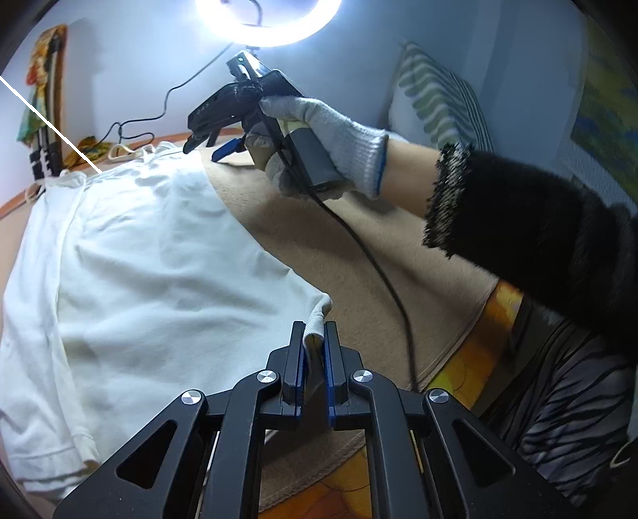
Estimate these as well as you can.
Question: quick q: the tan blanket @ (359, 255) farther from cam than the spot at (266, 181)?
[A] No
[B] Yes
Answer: [A] No

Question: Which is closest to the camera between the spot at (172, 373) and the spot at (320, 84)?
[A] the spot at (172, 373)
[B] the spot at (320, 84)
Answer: [A] the spot at (172, 373)

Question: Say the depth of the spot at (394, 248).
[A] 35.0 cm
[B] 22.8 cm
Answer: [B] 22.8 cm

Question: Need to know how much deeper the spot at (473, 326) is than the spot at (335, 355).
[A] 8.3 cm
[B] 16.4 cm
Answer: [A] 8.3 cm

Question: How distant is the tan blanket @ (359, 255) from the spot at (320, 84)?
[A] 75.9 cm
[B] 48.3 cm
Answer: [B] 48.3 cm

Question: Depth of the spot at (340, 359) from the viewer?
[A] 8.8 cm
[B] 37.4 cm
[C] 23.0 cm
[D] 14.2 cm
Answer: [A] 8.8 cm

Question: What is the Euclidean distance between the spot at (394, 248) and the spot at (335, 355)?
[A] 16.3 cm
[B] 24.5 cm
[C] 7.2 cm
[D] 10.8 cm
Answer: [A] 16.3 cm

